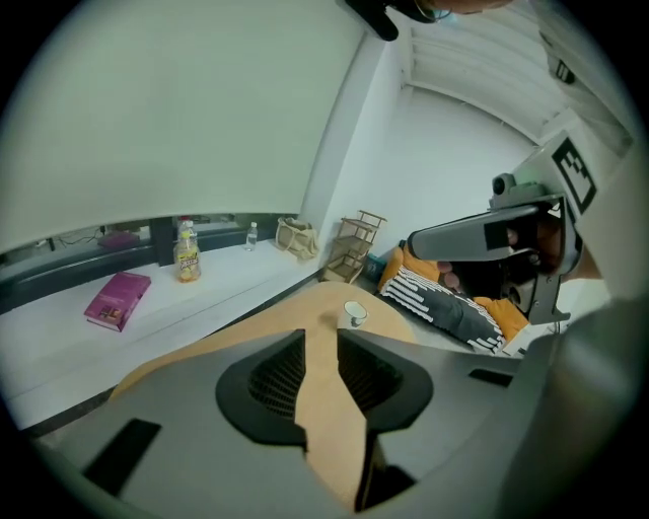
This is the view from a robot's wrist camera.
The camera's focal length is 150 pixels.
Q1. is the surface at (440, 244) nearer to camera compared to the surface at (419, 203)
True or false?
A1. true

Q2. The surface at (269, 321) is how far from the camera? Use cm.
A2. 42.5

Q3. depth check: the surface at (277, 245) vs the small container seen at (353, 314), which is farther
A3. surface at (277, 245)

